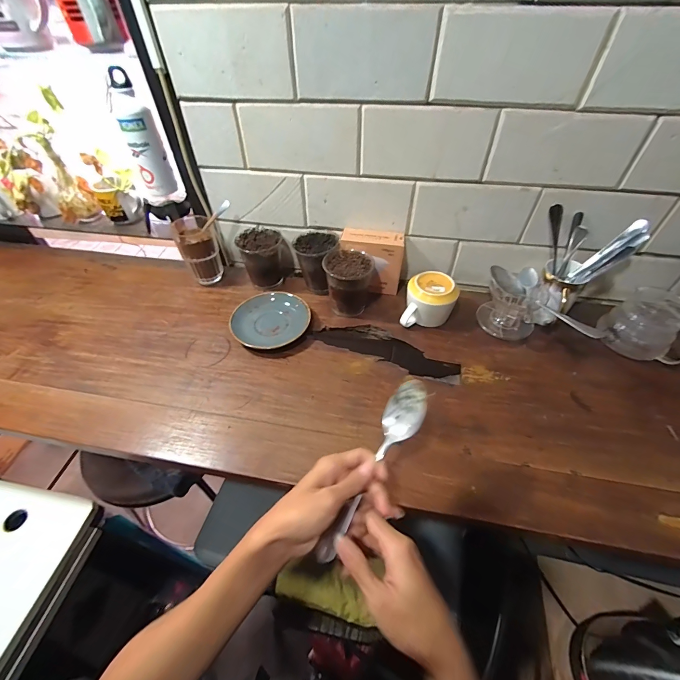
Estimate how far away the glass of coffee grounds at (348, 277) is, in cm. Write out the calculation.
Edges: (348, 249), (348, 317)
Real span parallel to the image plane: about 12.7 cm
Span in the image = 317 - 249 = 68 px
Focal length: about 330 px
Distance from the camera = focal length * real span / span in the image = 330 * 12.7 / 68 = 61.6 cm
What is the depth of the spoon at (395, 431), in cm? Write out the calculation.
Edges: (419, 381), (328, 563)
Real span parallel to the image plane: about 21.3 cm
Span in the image = sqrt((419 - 328)^2 + (563 - 381)^2) = 203 px
Distance from the camera = focal length * real span / span in the image = 330 * 21.3 / 203 = 34.6 cm
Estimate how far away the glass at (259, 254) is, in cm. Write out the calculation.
Edges: (260, 226), (260, 288)
Real span parallel to the image plane: about 12.6 cm
Span in the image = 288 - 226 = 62 px
Distance from the camera = focal length * real span / span in the image = 330 * 12.6 / 62 = 67.1 cm
